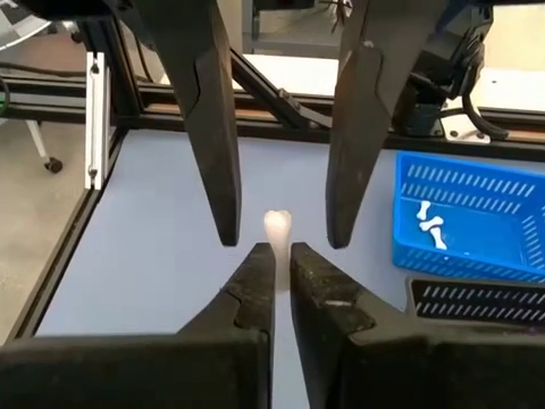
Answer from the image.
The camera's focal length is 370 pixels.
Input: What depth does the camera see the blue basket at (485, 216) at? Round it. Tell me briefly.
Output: Looks like 41cm.
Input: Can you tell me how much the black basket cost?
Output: No, I can't tell from the photo what the black basket cost.
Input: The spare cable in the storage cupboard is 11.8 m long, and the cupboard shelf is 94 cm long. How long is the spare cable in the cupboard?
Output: The spare cable is 11.8 m long.
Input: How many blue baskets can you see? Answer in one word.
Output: One
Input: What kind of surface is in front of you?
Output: It's a flat, pale blue-grey work surface with a dark frame along its edges.
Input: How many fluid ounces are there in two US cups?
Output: There are 16 US fluid ounces in two US cups.
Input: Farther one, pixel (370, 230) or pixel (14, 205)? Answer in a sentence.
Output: It would be pixel (14, 205).
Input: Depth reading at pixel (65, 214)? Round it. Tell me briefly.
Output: 139cm, roughly.
